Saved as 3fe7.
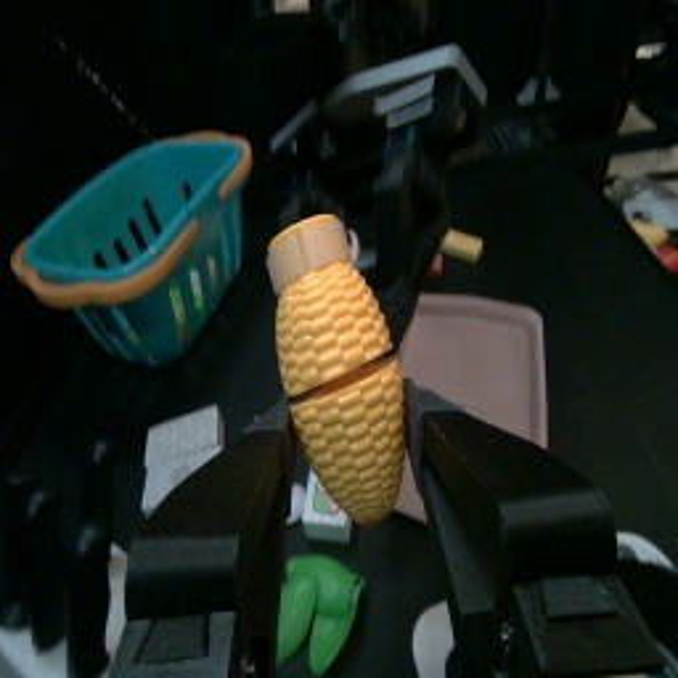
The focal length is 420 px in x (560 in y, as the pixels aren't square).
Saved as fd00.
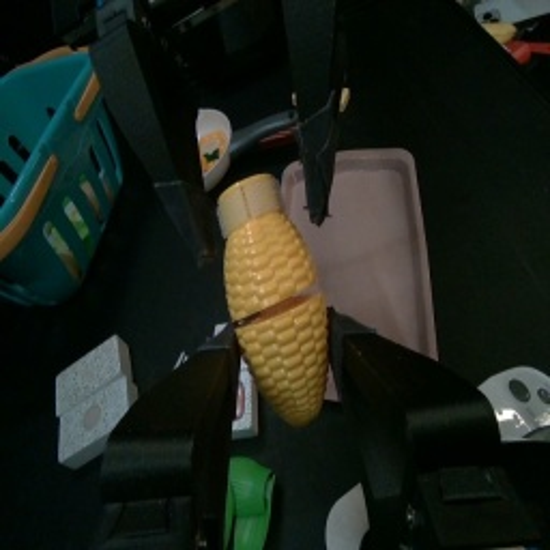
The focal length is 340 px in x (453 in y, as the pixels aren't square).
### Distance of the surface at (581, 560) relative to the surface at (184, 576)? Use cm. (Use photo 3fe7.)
approx. 6.9 cm

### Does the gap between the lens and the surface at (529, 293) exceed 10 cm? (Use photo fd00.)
yes

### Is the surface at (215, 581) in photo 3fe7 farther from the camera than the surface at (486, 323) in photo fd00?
no

